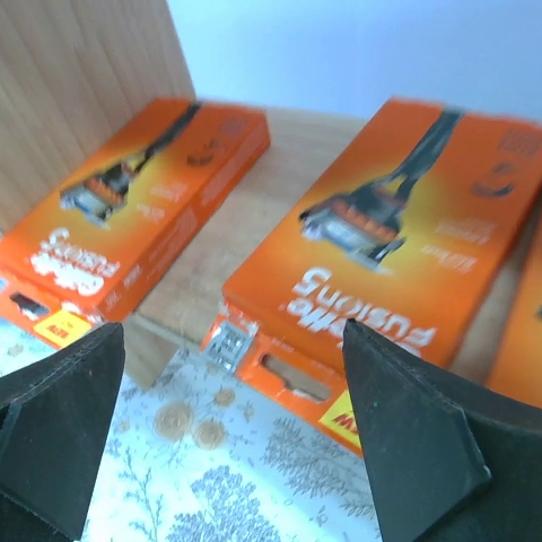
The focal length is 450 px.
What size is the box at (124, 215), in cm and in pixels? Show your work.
Actual size ~ 20.1 cm
Edge pixels: (16, 324), (234, 106)
Size in the image = sqrt((234 - 16)**2 + (324 - 106)**2) = 308 px
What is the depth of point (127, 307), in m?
0.241
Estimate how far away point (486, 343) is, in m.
0.190
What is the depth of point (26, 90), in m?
0.259
